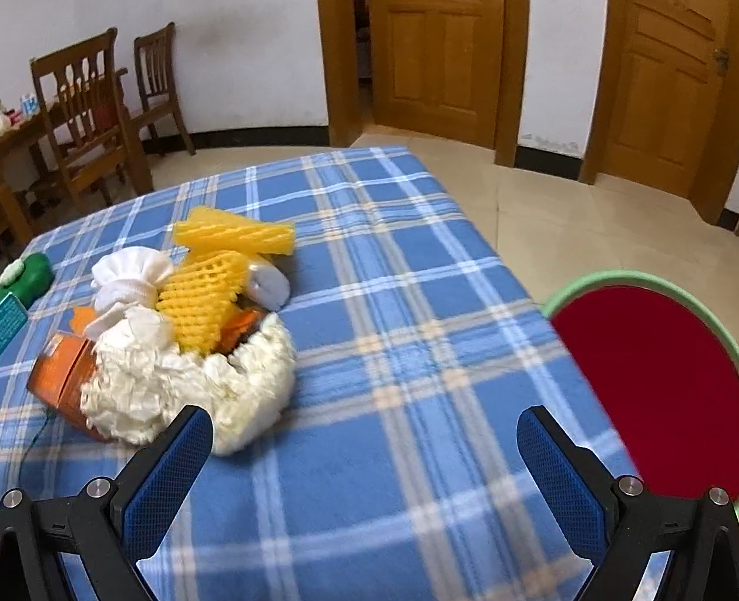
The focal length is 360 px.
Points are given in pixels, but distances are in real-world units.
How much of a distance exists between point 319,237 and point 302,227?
24 millimetres

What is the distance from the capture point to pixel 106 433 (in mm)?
137

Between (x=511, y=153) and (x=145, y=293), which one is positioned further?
(x=511, y=153)

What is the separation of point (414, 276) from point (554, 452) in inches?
7.05

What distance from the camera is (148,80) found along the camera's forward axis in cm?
173.0

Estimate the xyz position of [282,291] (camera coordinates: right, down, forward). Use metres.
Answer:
(-0.056, -0.006, 0.230)

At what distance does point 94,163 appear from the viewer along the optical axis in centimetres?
107.0

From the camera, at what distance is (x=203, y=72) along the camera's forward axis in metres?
1.702

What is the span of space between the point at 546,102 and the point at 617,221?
2.101ft

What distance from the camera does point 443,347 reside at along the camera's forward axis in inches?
8.08

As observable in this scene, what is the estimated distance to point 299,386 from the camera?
192mm

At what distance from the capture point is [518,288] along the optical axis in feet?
0.775

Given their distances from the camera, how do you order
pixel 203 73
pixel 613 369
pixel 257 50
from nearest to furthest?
pixel 613 369
pixel 257 50
pixel 203 73

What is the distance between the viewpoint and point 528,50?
1.228 meters

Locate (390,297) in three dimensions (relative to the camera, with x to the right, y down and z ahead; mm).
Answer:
(14, -2, 236)

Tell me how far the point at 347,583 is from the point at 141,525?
99mm

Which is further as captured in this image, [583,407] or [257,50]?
[257,50]

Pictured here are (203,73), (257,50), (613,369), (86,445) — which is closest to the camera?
(86,445)

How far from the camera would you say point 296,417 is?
0.585 feet

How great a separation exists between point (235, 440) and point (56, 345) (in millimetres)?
129

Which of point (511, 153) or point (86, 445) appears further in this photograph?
point (511, 153)

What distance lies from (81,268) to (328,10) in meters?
1.731

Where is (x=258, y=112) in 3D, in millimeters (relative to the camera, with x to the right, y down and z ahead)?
(-650, -1100, 1856)
